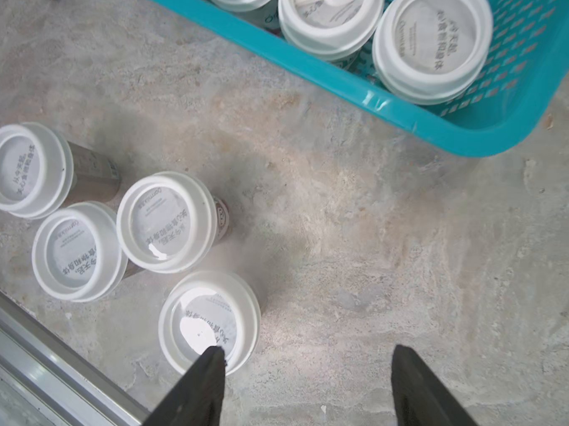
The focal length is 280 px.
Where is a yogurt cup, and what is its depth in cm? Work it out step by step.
Location: (433, 37)
Edges: (383, 13), (483, 63)
Size in the image = √((483 − 383)² + (63 − 13)²) = 112 px
True size ≈ 6.9 cm
Distance from the camera = focal length × true size ÷ size in the image = 280 × 6.9 ÷ 112 = 17.2 cm
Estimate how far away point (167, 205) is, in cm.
20.7
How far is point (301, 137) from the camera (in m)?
0.272
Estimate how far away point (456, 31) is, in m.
0.181
